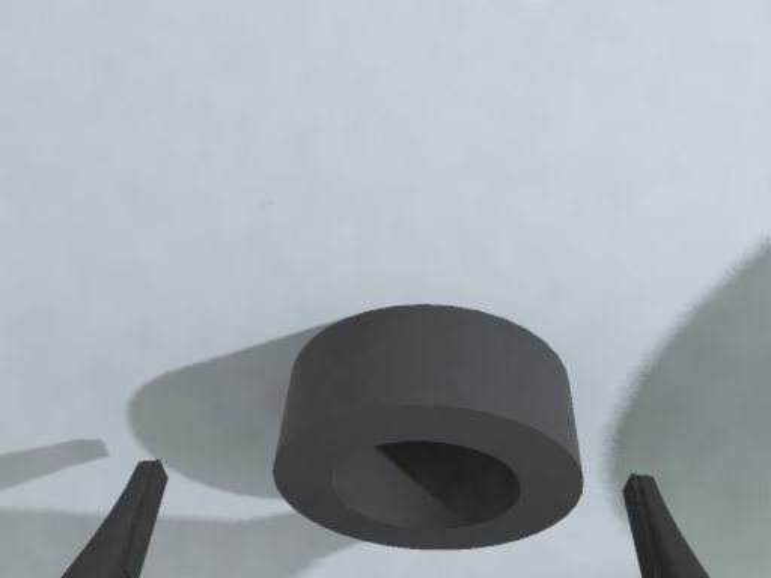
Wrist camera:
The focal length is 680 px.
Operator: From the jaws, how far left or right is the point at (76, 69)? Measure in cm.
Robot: 3.9 cm to the left.
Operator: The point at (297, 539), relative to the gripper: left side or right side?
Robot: Left.
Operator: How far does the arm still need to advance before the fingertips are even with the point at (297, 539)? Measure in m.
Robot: Approximately 0.011 m.
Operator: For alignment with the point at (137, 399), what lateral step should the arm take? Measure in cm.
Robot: 5.1 cm to the left.
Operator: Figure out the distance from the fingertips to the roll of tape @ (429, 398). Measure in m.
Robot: Approximately 0.044 m.
